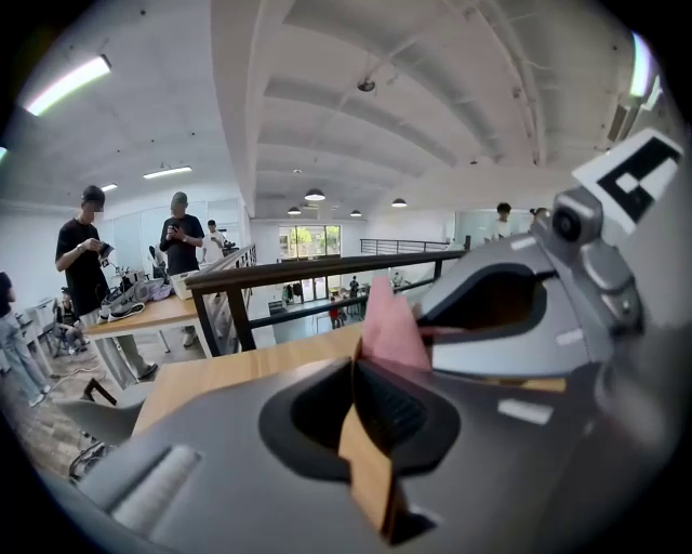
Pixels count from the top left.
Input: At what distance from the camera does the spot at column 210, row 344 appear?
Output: About 54.8 centimeters from the camera.
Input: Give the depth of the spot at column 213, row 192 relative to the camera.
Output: I'd say 373.1 centimeters.
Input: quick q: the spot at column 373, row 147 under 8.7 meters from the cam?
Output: yes
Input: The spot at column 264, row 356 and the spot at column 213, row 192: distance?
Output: ~578.8 centimeters
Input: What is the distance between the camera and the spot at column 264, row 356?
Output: The depth is 48.1 centimeters.
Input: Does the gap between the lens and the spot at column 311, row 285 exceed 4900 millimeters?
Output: yes
